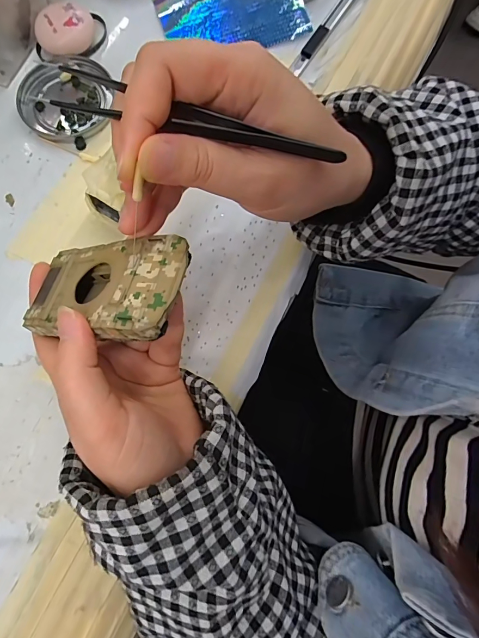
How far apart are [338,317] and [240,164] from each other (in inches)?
12.10

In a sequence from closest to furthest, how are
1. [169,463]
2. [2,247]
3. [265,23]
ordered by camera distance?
[169,463], [2,247], [265,23]

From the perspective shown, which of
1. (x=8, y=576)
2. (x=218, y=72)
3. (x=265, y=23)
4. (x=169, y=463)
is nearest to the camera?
(x=218, y=72)

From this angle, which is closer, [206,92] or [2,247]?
[206,92]

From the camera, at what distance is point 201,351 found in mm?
257

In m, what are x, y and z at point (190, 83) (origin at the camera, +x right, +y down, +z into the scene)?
(-0.021, -0.089, 0.134)

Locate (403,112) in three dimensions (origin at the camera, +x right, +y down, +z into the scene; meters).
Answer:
(0.083, -0.112, 0.213)

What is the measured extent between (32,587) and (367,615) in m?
0.188

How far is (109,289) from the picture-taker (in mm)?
164

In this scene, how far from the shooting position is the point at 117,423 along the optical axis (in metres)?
0.155

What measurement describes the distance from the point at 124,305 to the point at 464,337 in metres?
0.210

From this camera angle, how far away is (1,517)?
0.217 m

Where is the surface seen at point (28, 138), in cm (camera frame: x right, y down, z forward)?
(-17.6, -14.9, 27.2)

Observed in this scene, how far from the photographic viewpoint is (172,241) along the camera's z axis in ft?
0.539

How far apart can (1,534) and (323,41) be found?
1.475 feet

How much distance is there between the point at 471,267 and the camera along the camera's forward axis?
0.320 metres

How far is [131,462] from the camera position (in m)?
0.158

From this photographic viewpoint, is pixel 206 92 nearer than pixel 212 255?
Yes

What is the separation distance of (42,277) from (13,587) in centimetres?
19.0

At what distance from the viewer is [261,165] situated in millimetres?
156

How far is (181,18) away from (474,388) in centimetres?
36.4

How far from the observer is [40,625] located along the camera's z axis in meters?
0.203

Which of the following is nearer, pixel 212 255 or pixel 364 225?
pixel 364 225
